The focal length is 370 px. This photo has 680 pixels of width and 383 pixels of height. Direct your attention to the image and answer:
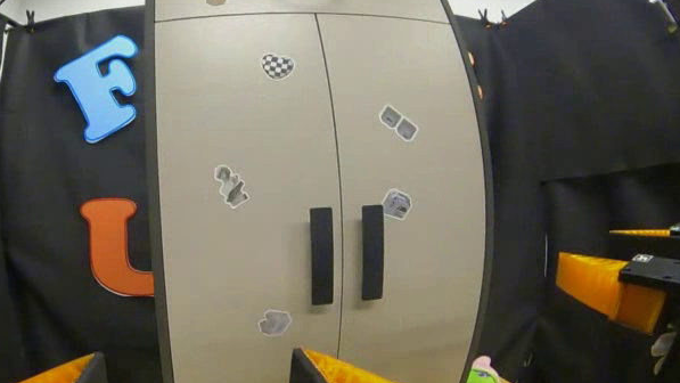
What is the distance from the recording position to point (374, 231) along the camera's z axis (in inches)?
20.18

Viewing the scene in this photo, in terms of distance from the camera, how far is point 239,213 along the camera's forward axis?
47.0cm

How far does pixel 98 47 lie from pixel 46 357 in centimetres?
109.3

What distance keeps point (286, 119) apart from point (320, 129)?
0.166ft

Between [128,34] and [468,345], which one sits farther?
[128,34]

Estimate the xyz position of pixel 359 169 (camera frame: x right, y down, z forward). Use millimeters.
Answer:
(29, -35, 521)

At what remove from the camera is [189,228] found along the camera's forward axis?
449 mm

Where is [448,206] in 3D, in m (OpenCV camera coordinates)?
(0.173, 0.025, 0.558)

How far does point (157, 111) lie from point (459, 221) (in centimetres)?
48.7

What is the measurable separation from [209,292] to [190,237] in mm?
91

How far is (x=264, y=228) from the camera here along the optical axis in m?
0.479

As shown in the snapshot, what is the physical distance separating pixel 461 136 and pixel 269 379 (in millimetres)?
516

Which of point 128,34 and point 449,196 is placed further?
point 128,34

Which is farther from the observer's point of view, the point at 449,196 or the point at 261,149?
the point at 449,196

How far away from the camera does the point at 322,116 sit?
20.06 inches

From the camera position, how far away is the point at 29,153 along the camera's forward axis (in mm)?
702

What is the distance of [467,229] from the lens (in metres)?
0.564

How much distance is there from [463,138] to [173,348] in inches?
22.52

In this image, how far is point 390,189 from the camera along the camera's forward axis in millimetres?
534

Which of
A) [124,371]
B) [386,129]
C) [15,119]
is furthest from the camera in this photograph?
[124,371]

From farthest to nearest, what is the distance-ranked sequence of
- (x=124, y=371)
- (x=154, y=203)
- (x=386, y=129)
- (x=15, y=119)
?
(x=124, y=371) → (x=15, y=119) → (x=386, y=129) → (x=154, y=203)

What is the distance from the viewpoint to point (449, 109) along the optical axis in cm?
56.3

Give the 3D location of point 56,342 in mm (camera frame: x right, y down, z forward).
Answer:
(-759, 508, 716)
